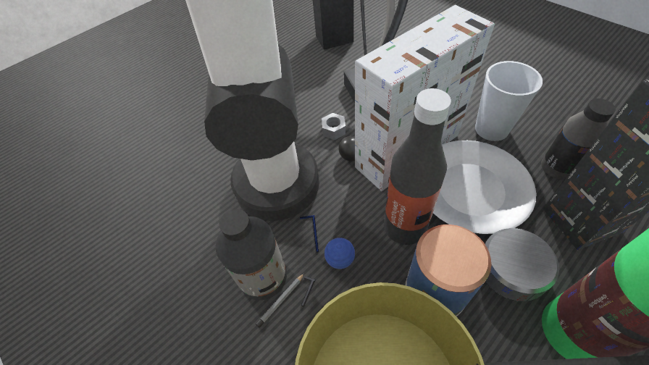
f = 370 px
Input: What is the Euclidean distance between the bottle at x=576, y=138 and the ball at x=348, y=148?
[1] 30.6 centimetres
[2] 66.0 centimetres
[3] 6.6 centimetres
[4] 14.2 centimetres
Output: [1]
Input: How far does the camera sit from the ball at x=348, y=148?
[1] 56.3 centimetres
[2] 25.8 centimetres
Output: [1]
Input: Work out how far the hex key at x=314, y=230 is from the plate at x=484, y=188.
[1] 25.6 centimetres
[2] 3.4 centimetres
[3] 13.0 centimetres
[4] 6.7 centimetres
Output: [1]
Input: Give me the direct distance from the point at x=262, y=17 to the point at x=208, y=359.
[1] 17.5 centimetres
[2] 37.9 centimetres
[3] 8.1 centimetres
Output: [2]
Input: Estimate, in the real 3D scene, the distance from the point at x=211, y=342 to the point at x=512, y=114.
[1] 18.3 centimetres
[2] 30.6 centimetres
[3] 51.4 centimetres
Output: [3]
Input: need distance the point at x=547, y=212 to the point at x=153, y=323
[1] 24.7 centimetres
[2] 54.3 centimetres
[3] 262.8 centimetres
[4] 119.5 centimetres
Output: [2]
